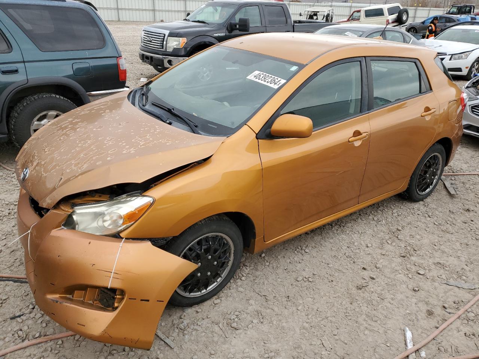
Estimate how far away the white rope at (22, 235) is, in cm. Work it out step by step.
Edge pixels: (8, 246), (36, 222)
True size ≈ 22.2 cm
Apparent size = √((36 − 8)² + (246 − 222)²) = 37 px
Focal length ≈ 370 px
Depth = focal length × true size / apparent size = 370 × 22.2 / 37 = 222.0 cm
